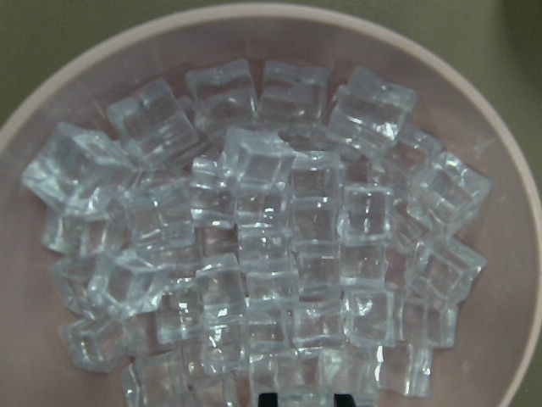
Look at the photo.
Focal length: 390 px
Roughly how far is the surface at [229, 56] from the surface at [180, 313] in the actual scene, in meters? 0.113 meters
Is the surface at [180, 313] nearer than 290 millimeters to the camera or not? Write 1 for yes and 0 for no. 1
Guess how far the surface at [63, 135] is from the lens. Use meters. 0.123 meters
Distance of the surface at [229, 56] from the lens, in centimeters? 13.7 centimeters
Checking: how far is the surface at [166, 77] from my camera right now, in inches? 5.4 inches
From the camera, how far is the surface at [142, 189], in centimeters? 15.3 centimeters
